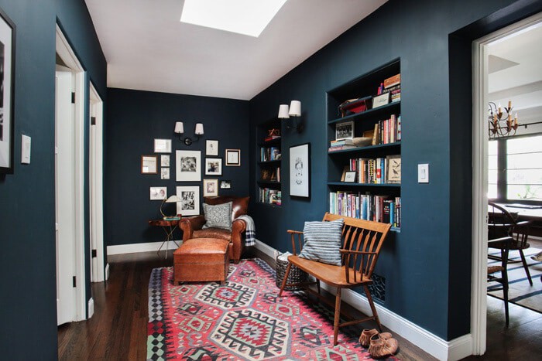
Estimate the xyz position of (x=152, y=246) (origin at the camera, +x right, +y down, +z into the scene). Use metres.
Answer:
(-1.97, 1.10, 4.98)

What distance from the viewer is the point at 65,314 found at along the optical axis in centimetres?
243

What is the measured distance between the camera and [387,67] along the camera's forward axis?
2.50 m

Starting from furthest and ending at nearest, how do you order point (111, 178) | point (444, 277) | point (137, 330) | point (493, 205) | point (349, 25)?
point (111, 178)
point (493, 205)
point (349, 25)
point (137, 330)
point (444, 277)

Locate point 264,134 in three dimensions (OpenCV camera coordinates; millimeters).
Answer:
(-118, -830, 5332)

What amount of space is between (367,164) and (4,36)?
2568mm

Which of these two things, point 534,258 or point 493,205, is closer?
point 534,258

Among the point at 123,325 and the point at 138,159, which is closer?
the point at 123,325

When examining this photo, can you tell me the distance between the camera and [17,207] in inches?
46.9

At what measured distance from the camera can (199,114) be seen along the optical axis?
529 centimetres

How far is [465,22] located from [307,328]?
94.5 inches

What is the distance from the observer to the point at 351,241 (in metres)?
2.65

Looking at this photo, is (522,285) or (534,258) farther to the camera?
(522,285)

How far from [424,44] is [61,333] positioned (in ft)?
11.4

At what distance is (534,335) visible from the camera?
229 cm

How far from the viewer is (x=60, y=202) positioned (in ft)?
7.67

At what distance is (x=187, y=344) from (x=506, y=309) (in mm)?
2558

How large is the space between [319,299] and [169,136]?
11.9 feet

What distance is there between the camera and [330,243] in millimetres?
2684

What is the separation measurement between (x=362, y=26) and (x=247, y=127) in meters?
3.22

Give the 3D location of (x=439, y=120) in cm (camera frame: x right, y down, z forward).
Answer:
(114, -40, 202)

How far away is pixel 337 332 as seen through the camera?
85.0 inches

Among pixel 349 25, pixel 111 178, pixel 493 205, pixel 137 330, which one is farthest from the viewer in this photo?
pixel 111 178
